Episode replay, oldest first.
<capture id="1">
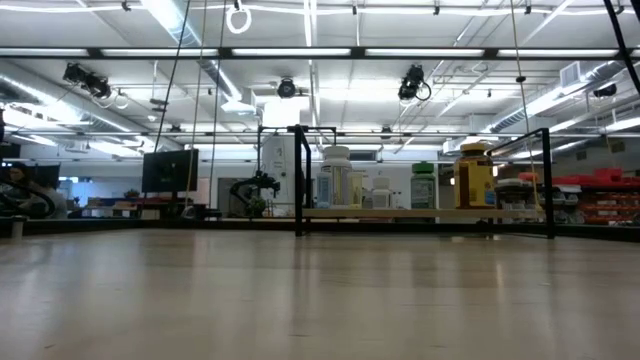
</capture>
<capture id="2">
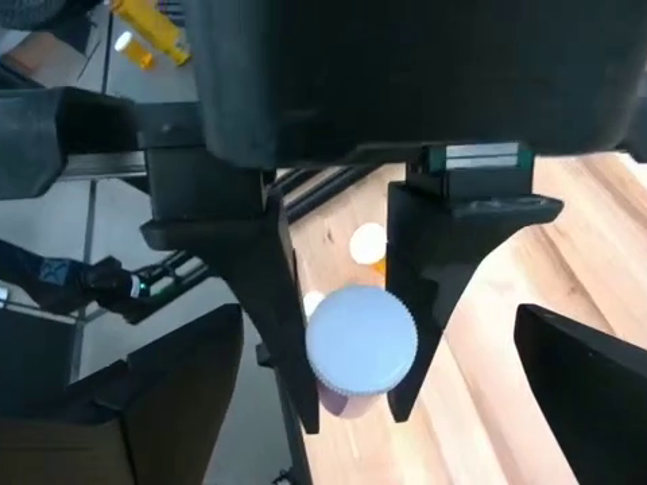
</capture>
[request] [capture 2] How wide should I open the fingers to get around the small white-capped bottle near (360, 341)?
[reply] Something like 2.8 centimeters.
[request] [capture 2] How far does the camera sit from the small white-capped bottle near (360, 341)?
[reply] Close to 10.7 centimeters.
